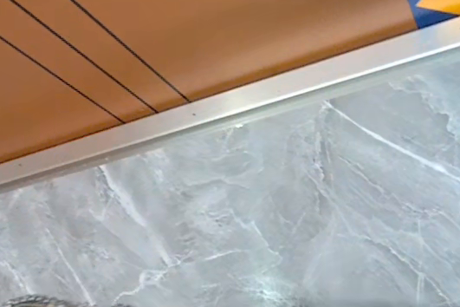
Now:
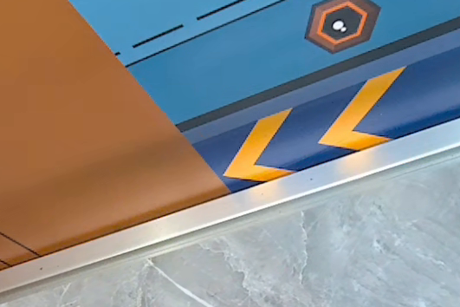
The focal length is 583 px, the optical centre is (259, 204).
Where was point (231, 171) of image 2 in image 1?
[427, 0]
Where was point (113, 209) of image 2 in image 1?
[282, 45]
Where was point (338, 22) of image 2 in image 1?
out of view
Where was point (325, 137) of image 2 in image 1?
out of view
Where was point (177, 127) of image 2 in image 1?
out of view
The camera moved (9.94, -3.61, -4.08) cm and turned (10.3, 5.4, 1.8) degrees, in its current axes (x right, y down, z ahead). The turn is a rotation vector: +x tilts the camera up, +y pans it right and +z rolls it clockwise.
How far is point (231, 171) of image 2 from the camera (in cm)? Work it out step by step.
Same point in image 1: (427, 0)
Lens distortion: small, but non-square pixels can throw off triangulation
Estimated depth ~ 48.0 cm
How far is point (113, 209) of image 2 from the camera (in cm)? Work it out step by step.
Same point in image 1: (282, 45)
Lens distortion: small, but non-square pixels can throw off triangulation
Estimated depth ~ 50.8 cm
